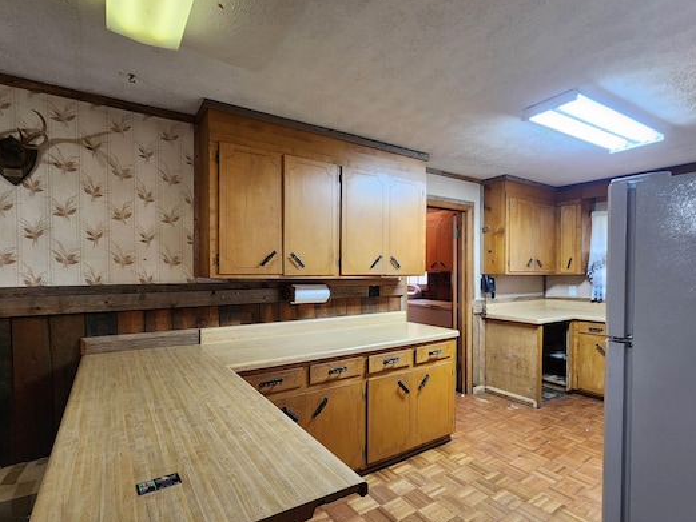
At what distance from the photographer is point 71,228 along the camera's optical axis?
196cm

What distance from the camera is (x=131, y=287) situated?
208 cm

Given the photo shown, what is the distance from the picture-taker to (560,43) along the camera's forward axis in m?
1.63

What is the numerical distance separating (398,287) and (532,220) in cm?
194

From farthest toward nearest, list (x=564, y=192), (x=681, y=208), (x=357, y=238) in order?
(x=564, y=192), (x=357, y=238), (x=681, y=208)

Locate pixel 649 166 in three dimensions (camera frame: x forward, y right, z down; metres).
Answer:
(3.64, 2.85, -0.88)

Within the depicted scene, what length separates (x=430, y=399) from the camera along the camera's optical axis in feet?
8.79

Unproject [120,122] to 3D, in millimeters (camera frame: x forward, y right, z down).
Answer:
(2122, -1306, -790)

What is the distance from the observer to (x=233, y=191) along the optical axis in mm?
2151

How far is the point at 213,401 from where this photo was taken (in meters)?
1.26

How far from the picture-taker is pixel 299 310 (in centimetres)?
265

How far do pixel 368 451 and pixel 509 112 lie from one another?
2.30 m

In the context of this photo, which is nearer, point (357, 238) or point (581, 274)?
point (357, 238)

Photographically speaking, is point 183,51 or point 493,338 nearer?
point 183,51

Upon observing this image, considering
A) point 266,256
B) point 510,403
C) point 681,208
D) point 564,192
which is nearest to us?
point 681,208

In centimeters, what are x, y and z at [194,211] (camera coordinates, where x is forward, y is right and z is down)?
(233, -98, -31)

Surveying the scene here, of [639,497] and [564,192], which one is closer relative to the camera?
[639,497]

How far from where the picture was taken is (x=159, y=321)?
2148 millimetres

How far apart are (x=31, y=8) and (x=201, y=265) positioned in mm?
1309

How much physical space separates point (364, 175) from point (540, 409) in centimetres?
281

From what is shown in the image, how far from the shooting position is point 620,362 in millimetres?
1064

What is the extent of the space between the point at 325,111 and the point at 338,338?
1463 millimetres

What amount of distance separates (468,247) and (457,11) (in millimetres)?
2790
